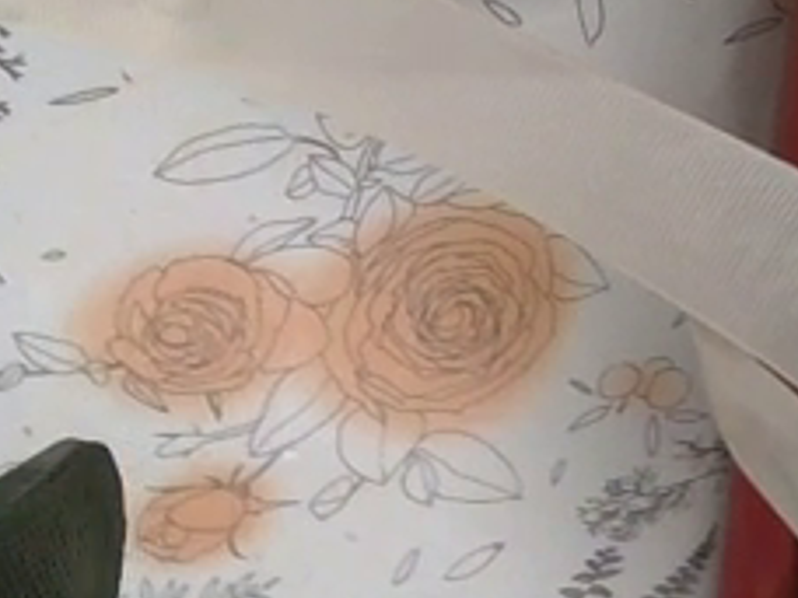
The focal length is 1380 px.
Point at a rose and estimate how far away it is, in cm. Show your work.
Location: (446, 316)
Edge pixels: (334, 311), (554, 311)
Size in the image = 554 - 334 = 220 px
Actual size: about 3.9 cm
Depth = focal length * actual size / size in the image = 1380 * 3.9 / 220 = 24.5 cm
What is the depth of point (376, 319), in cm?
22.8
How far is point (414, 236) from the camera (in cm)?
22.1
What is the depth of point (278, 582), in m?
0.253
